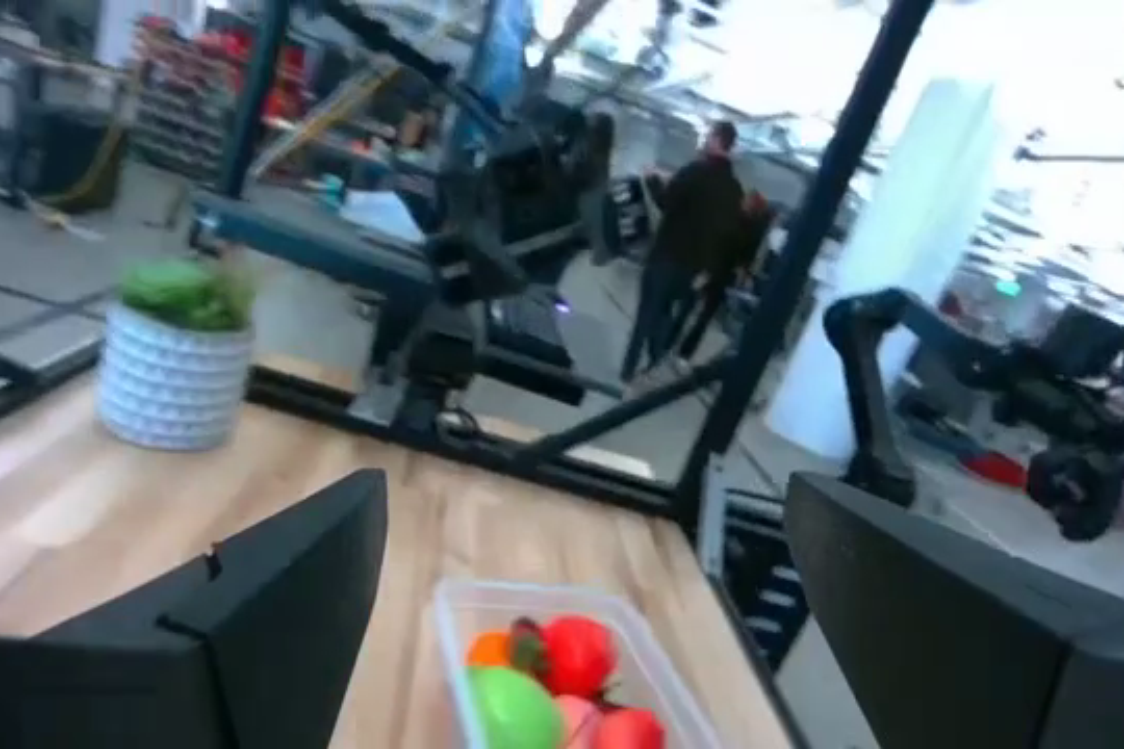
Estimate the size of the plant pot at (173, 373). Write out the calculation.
Real size: about 10.5 cm
Edges: (156, 448), (181, 330)
Size in pixels = sqrt((181 - 156)^2 + (448 - 330)^2) = 121 px
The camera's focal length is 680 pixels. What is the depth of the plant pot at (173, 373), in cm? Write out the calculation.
Depth = focal length * real size / size in pixels = 680 * 10.5 / 121 = 59.0 cm
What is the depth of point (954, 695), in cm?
7.1
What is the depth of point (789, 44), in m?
3.442
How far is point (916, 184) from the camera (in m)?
2.983
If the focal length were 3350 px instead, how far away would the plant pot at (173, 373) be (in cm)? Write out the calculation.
Depth = focal length * real size / size in pixels = 3350 * 10.5 / 121 = 290.7 cm
